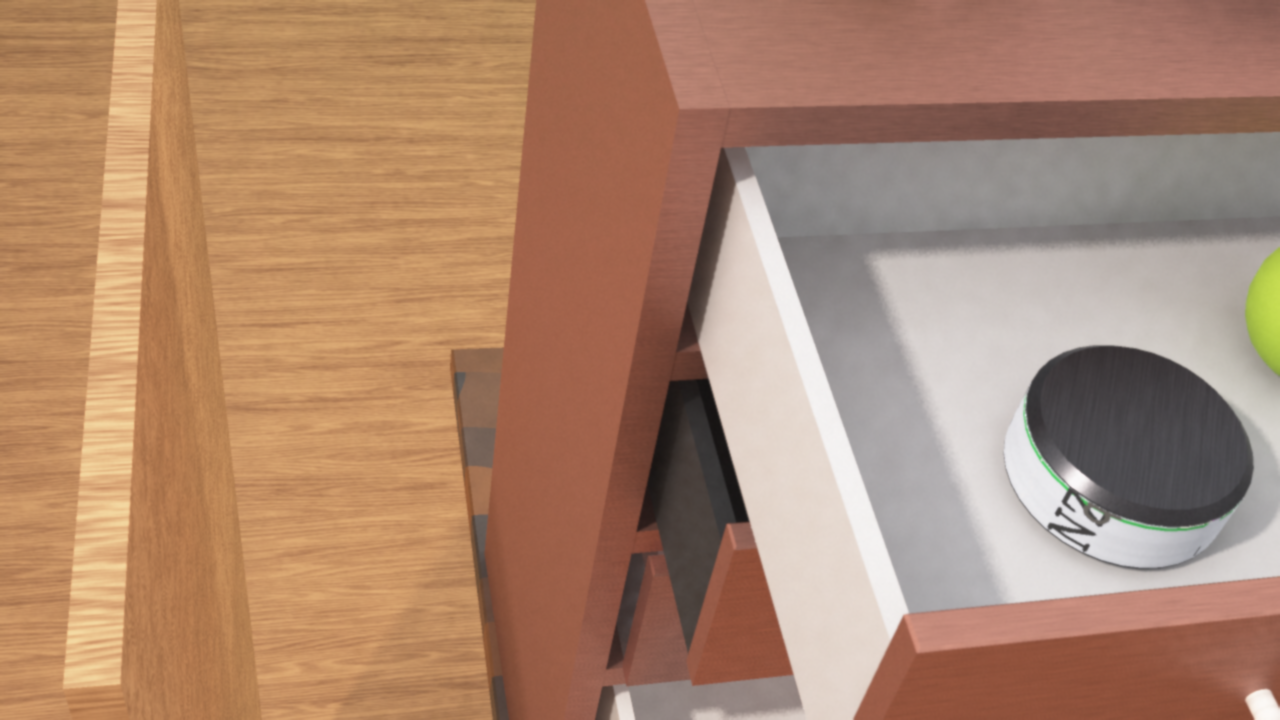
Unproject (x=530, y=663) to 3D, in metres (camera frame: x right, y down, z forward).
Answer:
(-0.067, 0.186, 0.927)

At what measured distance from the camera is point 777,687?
3.040 feet

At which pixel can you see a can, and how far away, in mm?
(1127, 456), 543 mm

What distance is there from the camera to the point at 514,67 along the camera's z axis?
2986 mm

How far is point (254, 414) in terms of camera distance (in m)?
2.338

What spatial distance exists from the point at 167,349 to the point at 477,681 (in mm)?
1362

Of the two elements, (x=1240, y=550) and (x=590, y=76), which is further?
(x=590, y=76)

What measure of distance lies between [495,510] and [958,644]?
0.679 metres

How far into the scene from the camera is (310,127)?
109.92 inches

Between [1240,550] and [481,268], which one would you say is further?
[481,268]

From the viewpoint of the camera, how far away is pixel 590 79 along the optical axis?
0.645 meters

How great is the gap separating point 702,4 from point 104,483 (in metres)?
0.307

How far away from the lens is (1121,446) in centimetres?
54.5

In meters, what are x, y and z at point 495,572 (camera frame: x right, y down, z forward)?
(-0.102, 0.151, 1.075)

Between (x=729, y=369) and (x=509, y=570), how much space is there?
471mm

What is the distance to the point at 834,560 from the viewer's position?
46.4cm

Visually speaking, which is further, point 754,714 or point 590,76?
point 754,714

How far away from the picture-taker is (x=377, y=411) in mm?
2373
